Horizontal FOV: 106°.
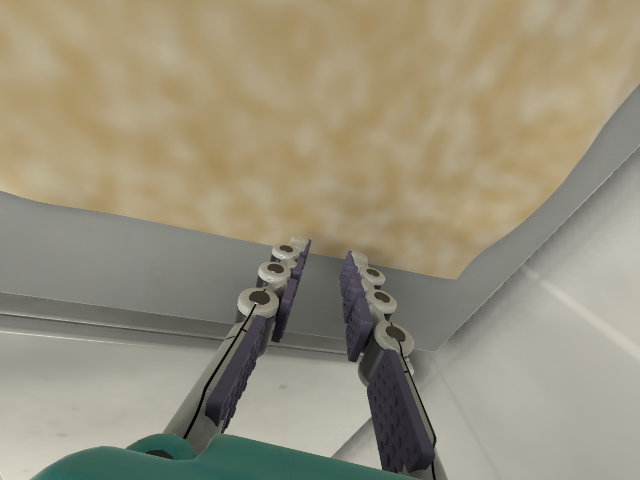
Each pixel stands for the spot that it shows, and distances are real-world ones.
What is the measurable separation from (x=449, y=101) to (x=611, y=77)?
0.389 feet

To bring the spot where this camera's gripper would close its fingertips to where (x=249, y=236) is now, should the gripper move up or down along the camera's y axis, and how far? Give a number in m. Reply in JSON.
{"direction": "up", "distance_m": 0.023}

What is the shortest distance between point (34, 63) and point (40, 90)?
0.013 meters

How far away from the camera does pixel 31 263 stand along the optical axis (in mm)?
196

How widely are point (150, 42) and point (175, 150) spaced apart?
58mm

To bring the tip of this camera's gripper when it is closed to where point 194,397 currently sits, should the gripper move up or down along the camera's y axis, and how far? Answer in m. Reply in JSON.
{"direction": "down", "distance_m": 0.018}

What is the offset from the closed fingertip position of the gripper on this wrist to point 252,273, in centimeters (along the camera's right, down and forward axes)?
(-6.8, 1.2, 8.5)

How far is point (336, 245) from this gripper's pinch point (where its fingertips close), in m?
0.082

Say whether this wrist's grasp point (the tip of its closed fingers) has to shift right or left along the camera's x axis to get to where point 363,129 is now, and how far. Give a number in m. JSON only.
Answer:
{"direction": "right", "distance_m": 0.029}

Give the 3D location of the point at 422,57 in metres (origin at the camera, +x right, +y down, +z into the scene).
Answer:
(0.067, -0.119, 0.159)

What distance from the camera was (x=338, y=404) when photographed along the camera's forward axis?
15.94 inches

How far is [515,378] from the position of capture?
287mm

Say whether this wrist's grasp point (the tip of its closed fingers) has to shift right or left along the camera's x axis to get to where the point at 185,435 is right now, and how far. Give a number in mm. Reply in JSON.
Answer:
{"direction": "left", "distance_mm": 32}

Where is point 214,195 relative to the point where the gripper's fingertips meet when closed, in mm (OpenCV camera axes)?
(-84, -54, 38)

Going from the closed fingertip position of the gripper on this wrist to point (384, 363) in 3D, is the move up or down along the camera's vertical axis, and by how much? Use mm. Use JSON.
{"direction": "down", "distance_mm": 22}

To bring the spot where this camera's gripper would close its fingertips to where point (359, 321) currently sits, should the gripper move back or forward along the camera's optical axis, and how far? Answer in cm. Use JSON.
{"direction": "back", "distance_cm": 4.8}

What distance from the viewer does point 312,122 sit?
0.170m

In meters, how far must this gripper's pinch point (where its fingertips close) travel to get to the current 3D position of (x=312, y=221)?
0.073

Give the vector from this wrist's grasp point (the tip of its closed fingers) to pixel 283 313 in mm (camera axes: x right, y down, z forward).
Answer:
(-17, 9, -52)

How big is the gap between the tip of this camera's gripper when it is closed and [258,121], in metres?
0.111
